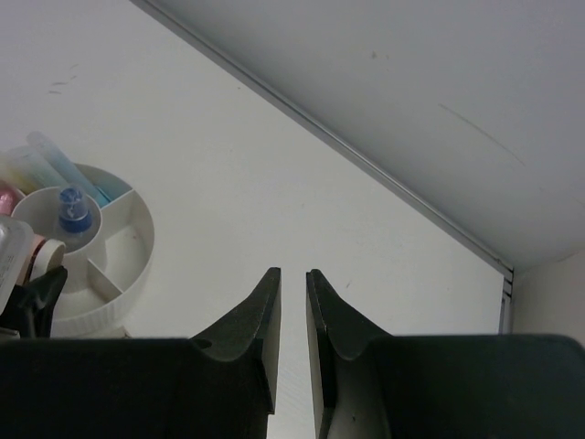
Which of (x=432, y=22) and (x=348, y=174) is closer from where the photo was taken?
(x=432, y=22)

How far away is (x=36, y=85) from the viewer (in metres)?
0.455

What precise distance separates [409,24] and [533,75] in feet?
0.612

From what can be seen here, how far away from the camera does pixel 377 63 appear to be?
0.569 m

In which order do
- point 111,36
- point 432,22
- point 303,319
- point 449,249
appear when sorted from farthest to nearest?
1. point 449,249
2. point 111,36
3. point 432,22
4. point 303,319

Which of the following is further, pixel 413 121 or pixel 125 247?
pixel 413 121

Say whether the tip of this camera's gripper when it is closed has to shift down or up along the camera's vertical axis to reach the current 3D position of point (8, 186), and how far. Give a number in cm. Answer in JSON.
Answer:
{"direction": "up", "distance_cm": 5.2}

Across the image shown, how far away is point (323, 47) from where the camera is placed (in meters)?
0.587

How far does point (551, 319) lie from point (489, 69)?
1.388 feet

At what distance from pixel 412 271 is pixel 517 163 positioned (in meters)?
0.250

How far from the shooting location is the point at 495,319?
0.602 m

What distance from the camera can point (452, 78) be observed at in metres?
0.538

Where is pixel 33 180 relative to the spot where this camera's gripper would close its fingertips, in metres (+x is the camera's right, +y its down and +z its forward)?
(-0.213, -0.057, 0.139)

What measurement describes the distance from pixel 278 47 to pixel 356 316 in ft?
2.044

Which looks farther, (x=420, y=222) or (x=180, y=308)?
(x=420, y=222)

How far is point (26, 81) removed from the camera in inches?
17.82

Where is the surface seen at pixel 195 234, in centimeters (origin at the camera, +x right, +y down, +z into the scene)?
(-13.0, 1.3, 45.0)

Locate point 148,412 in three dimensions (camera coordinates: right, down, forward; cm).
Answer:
(-1.2, 1.6, 2.9)

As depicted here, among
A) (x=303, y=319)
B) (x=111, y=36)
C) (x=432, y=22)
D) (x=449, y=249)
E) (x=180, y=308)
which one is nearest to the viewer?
(x=180, y=308)

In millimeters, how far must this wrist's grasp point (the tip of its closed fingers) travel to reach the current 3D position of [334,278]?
364

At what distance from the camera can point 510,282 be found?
69.3cm

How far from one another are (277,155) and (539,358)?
1.808 ft

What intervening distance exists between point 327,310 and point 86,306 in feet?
1.016

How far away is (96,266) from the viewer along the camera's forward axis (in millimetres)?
297

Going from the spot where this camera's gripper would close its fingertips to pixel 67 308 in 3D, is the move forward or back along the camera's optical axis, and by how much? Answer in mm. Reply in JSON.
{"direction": "forward", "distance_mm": 169}

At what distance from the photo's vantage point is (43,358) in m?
0.032

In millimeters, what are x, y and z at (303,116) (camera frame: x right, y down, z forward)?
(9, -197, 660)
